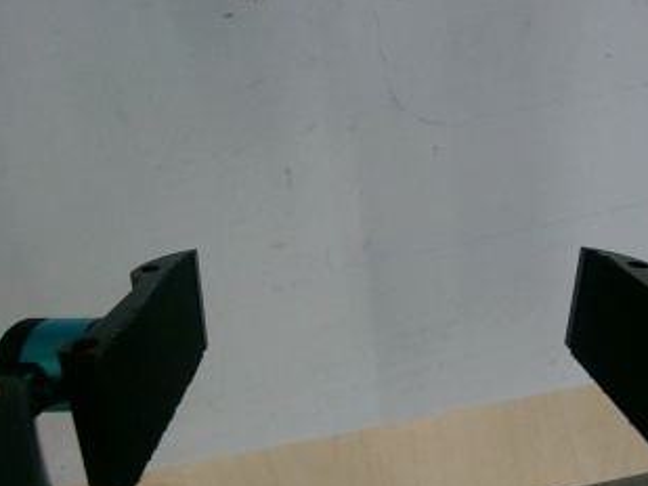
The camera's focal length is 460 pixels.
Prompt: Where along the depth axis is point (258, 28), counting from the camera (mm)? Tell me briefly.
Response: Along the camera's viewing axis, point (258, 28) is 238 mm out.

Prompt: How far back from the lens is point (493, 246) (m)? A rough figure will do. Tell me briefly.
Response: The estimated depth of point (493, 246) from the camera is 0.28 m.

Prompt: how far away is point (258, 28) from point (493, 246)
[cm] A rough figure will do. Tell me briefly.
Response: The distance from point (493, 246) to point (258, 28) is 18 cm.

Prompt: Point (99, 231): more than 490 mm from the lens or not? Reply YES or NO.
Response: NO.

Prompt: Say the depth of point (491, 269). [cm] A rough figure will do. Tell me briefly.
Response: From the lens, point (491, 269) is about 28 cm away.

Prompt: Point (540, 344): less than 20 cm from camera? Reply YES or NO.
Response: NO.

